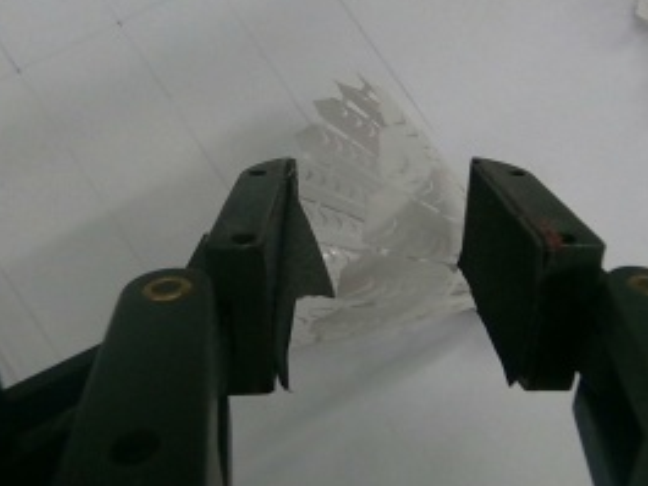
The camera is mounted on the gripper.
Q1. Please tell me whether the spot at [184, 355] or the spot at [346, 428] is farther from the camera. Answer in JSON.
A1. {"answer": "spot at [346, 428]"}

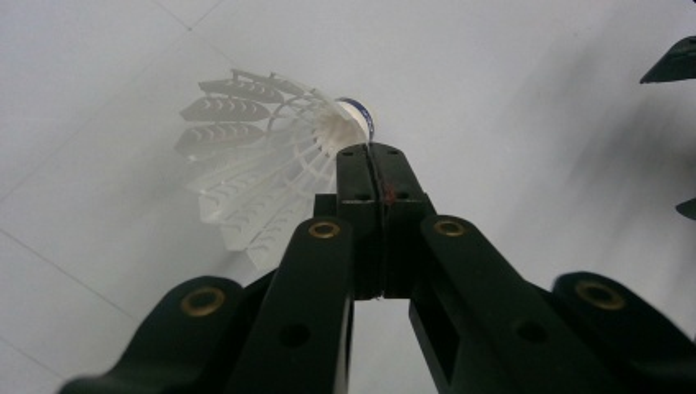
Q2. Please tell me whether the spot at [424, 206] or the spot at [452, 284] is farther from the camera. Answer in JSON.
A2. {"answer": "spot at [424, 206]"}

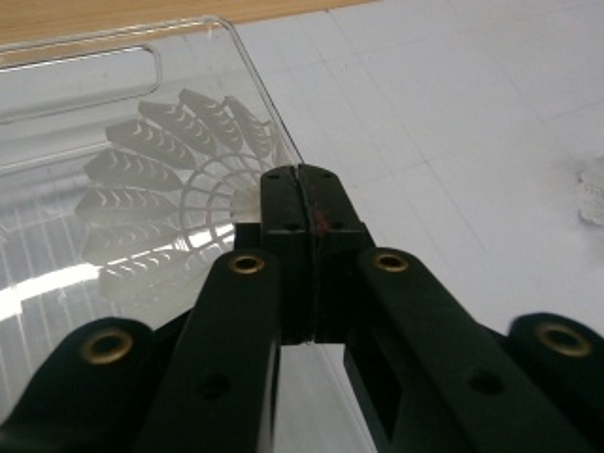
Q3. Please tell me whether the spot at [310, 280] or the spot at [250, 376] is farther from the camera. Answer in JSON.
A3. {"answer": "spot at [310, 280]"}

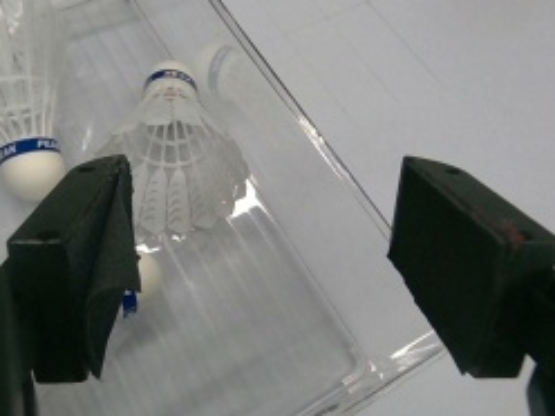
Q4. Please tell me whether the spot at [368, 379] or the spot at [459, 307] is farther from the camera. Answer in JSON.
A4. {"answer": "spot at [368, 379]"}

